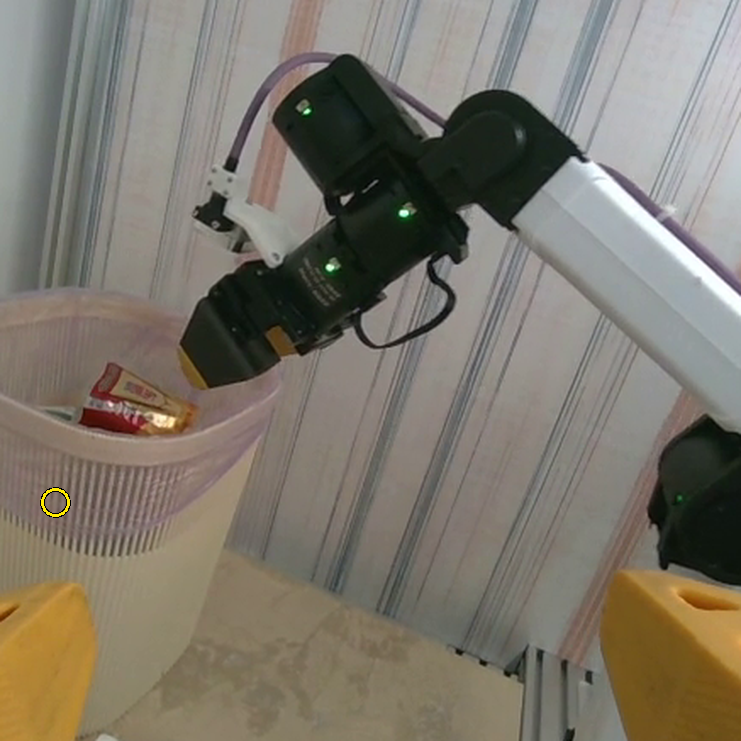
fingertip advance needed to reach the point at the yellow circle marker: 29 centimeters
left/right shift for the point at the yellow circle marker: 19 centimeters left
